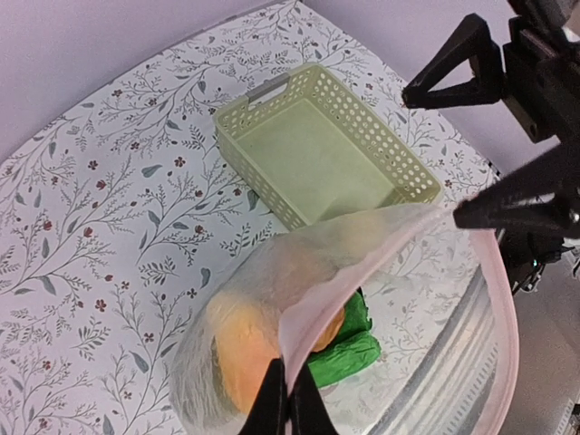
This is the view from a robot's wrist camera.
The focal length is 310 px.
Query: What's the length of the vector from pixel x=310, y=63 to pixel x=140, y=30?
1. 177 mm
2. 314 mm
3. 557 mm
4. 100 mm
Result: 2
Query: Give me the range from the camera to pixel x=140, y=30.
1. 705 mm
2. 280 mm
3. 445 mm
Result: 3
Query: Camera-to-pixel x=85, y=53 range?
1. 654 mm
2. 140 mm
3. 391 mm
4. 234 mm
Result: 3
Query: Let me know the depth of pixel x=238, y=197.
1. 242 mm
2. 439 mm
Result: 2
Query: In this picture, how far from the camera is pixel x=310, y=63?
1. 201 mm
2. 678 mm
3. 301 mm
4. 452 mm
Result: 4
